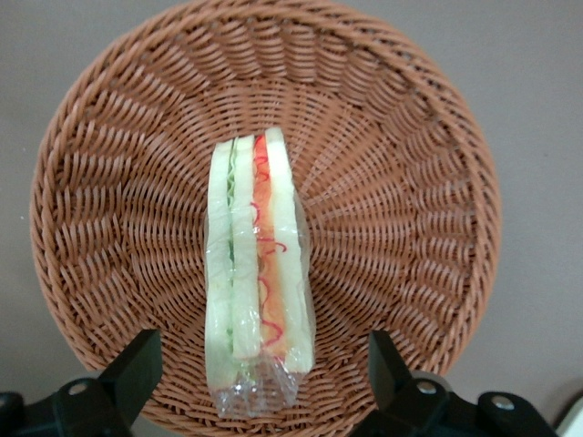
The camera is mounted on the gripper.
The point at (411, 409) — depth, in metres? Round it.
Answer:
It's about 0.10 metres away.
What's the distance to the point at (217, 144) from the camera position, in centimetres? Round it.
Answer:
Somewhere near 23 centimetres.
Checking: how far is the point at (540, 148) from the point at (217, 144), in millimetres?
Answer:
Around 237 millimetres.
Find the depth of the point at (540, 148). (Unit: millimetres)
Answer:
The depth is 263 millimetres.
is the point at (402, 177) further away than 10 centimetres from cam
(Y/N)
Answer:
Y.
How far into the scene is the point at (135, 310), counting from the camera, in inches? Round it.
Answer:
The camera is 11 inches from the point at (135, 310).
